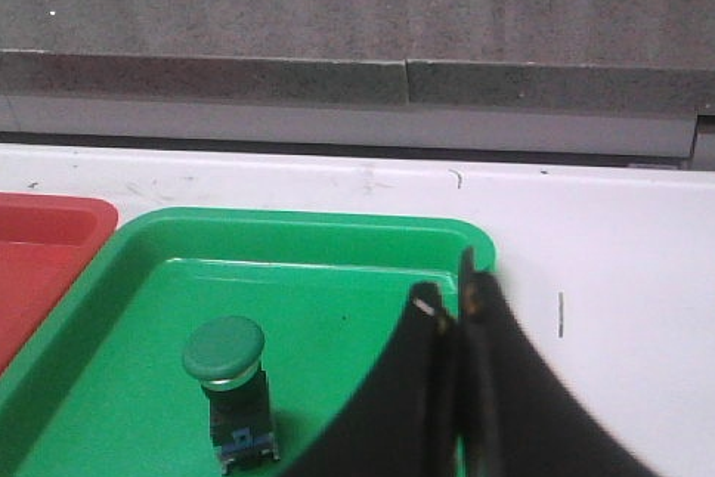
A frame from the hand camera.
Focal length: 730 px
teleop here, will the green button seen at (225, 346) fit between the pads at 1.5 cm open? no
